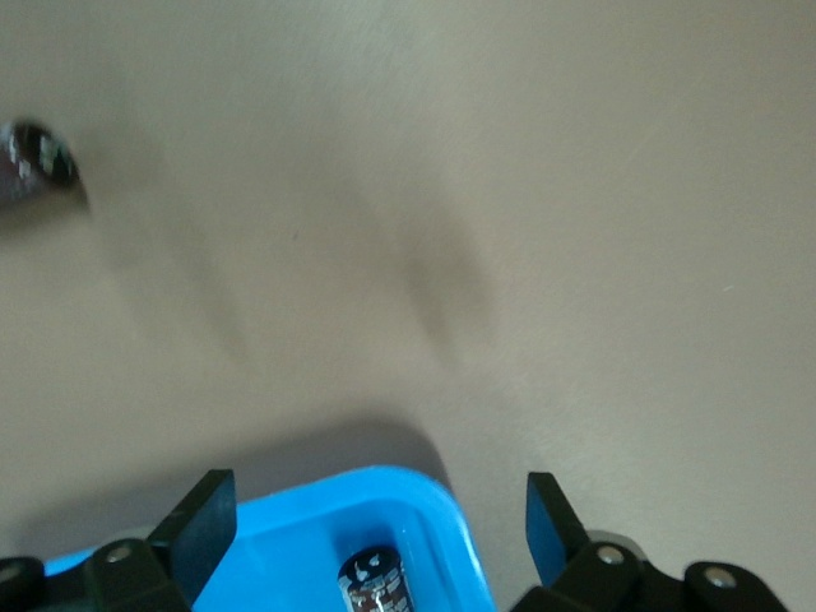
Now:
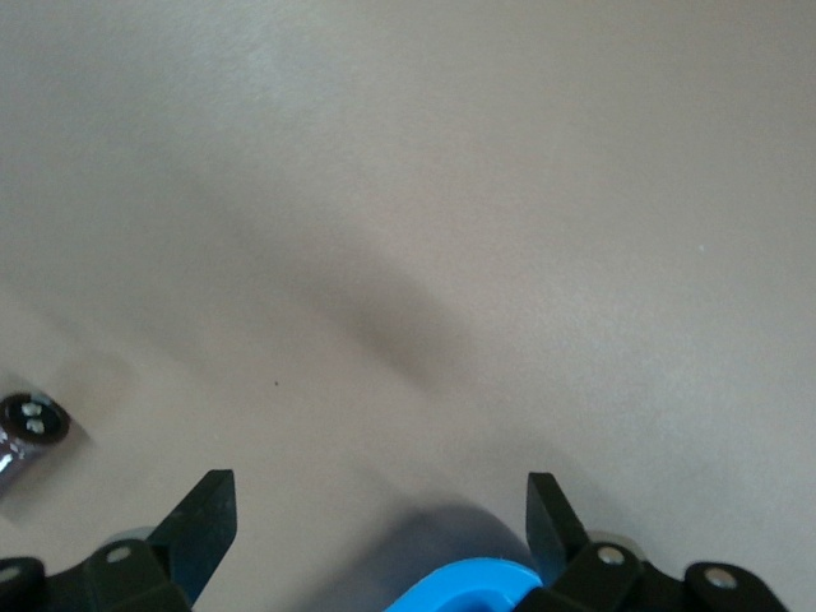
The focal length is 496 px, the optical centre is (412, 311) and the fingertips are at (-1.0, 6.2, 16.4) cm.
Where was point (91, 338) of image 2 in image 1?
[137, 110]
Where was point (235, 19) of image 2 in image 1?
out of view
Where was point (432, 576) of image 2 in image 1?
[356, 474]
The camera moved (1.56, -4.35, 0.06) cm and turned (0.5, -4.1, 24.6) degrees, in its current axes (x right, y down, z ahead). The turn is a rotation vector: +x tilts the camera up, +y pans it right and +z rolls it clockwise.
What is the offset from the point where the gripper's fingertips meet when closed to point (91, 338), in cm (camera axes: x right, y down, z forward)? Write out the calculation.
Same point in image 1: (137, 110)
Lens distortion: small
With the camera's turn undone = (137, 110) rotated by (-0.5, 4.1, -24.6) degrees = (127, 242)
Parallax in y = 242 − 338 = -96 px
Pixels from centre = 242 − 311 = -69 px
Depth = (focal length × move down − pixels from centre × move ahead) / parallax = (496 × (-4.35) − (-69) × 0.06) / (-96) = (-2157.6 − (-4.14)) / (-96) = -2153.46 / (-96) = 22.4 cm
Right of the camera = (x − centre x) × depth / focal length = (91 − 412) × 22.4 / 496 = -14.5 cm
Down from the camera = (y − centre y) × depth / focal length = (338 − 311) × 22.4 / 496 = 1.2 cm
Offset = (right, down, depth) − fingertips = (-14.5, 1.2, 22.4) − (-1.0, 6.2, 16.4) = (-13.5, -5.0, 6.0) cm
Is that point where the fingertips would close? no
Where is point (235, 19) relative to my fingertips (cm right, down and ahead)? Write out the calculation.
Same point in image 1: out of view, so can't triangulate
Depth ≈ 20.1 cm
Right of the camera ≈ -7.3 cm
Down from the camera ≈ -12.0 cm
Offset = (right, down, depth) − fingertips = (-7.3, -12.0, 20.1) − (-1.0, 6.2, 16.4) = (-6.3, -18.2, 3.7) cm
Is that point where the fingertips would close? no
